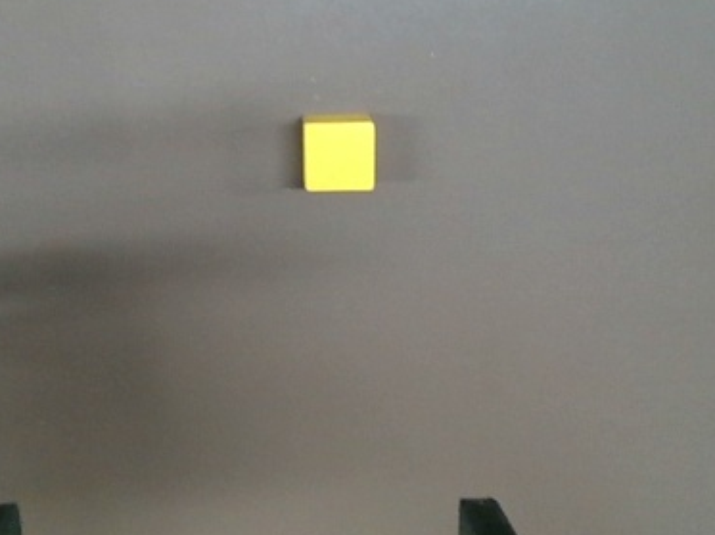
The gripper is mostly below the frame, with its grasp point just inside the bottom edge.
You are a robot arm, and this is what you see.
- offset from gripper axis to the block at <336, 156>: 4.8 cm right and 7.8 cm up
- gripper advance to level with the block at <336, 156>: 39.6 cm
